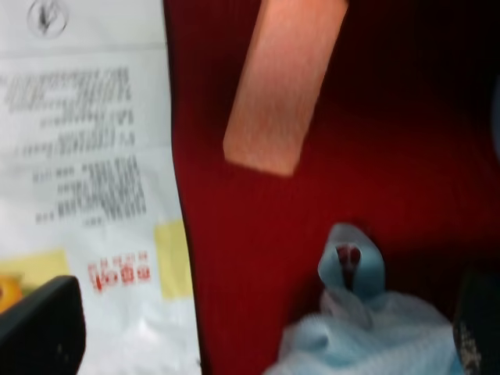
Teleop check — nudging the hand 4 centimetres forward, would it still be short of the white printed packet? yes
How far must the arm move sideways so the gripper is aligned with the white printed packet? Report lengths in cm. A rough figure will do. left: 7 centimetres
